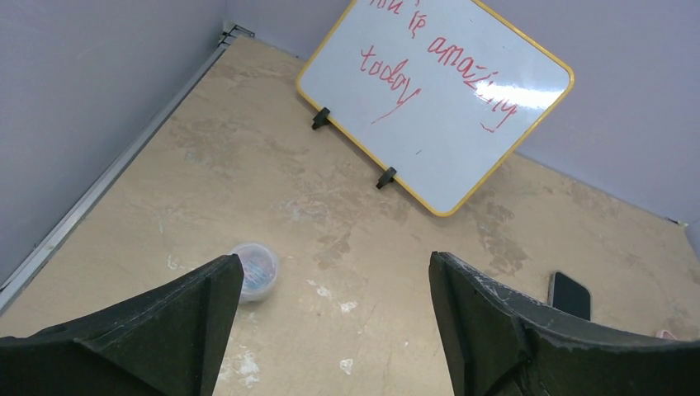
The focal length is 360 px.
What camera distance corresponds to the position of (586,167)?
0.794m

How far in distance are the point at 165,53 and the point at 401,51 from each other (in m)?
0.357

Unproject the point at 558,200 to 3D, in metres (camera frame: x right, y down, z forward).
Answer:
(0.421, -0.001, 0.731)

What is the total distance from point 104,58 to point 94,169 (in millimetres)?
141

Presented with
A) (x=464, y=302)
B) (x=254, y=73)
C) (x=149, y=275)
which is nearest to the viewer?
(x=464, y=302)

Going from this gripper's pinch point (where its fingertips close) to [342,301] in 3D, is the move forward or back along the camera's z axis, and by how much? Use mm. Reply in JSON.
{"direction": "forward", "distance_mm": 301}

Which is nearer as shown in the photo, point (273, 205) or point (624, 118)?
point (273, 205)

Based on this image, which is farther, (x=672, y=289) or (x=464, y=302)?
(x=672, y=289)

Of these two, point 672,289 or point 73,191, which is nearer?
point 73,191

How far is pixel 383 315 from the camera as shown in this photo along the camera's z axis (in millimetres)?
457

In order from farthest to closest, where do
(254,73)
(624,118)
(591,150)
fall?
(591,150) → (624,118) → (254,73)

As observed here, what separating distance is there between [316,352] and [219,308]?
1.027 ft

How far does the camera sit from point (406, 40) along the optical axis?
0.550 meters

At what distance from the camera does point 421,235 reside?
0.553 m

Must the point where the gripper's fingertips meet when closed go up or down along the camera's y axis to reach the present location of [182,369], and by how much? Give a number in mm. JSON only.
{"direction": "down", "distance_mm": 21}

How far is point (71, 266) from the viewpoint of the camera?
1.208ft

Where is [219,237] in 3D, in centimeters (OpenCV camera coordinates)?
(-16.9, 4.5, 44.1)

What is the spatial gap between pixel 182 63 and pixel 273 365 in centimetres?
49.3

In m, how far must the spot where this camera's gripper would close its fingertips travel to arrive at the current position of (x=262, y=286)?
0.262

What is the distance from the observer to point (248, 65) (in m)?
0.636

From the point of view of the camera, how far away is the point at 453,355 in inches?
4.69

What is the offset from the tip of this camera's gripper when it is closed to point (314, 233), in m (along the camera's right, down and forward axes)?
(-0.049, 0.020, 0.341)

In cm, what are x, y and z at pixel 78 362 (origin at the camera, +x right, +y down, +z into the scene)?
(-4.7, 2.7, 6.0)

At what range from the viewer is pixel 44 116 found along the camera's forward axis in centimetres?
34.5

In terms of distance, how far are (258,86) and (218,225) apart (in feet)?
0.936

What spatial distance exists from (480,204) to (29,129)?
24.56 inches

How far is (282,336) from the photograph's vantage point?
0.402m
